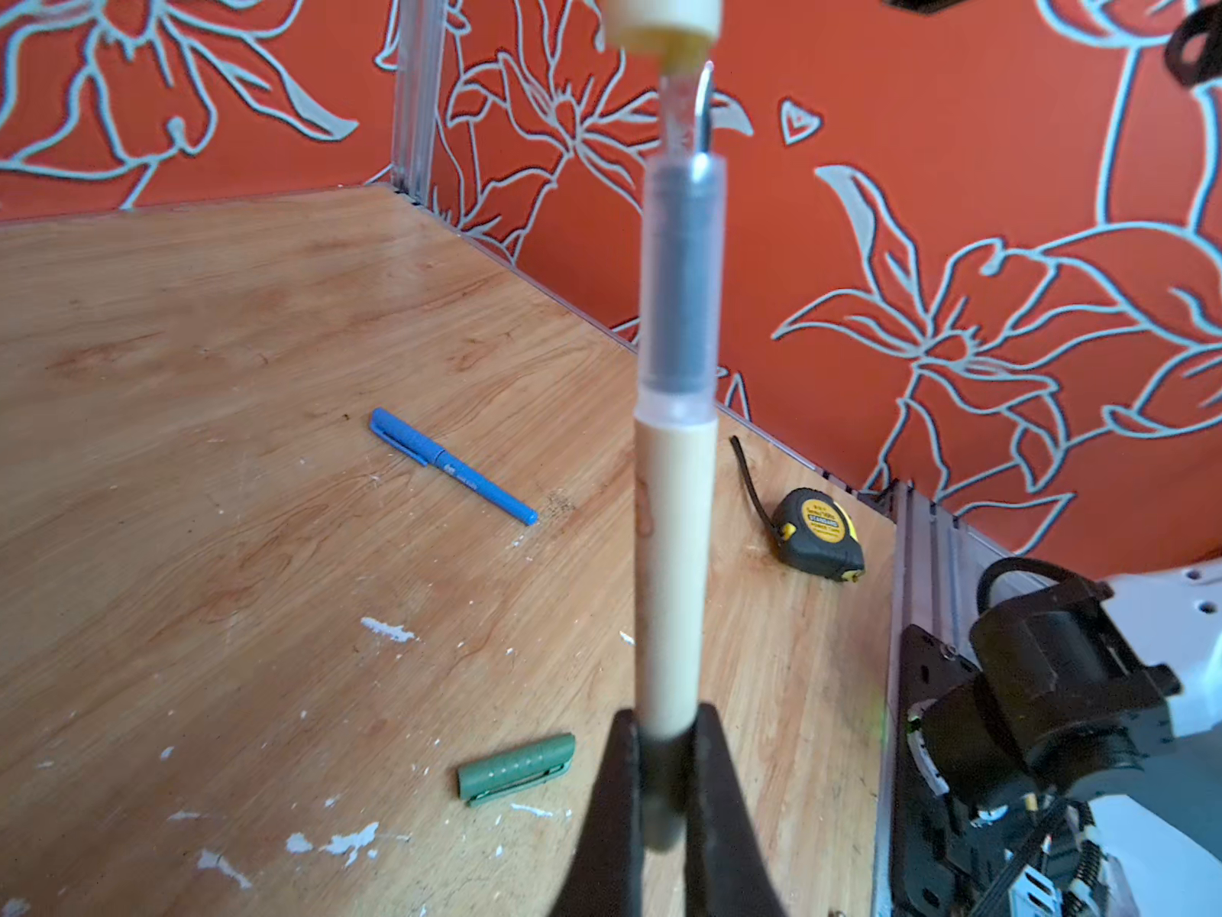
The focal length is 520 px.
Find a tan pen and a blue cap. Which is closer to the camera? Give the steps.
Tan pen: pixel (676, 555), depth: about 7.4 cm
Blue cap: pixel (401, 433), depth: about 36.3 cm
Comparison: 7.4 < 36.3
Closer to the camera: tan pen
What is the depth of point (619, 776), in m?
0.076
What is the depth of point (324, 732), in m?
0.239
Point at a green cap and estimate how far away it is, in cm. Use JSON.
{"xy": [519, 769], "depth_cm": 24.8}
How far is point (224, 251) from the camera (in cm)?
44.2
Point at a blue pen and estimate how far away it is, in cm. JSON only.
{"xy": [458, 471], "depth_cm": 36.2}
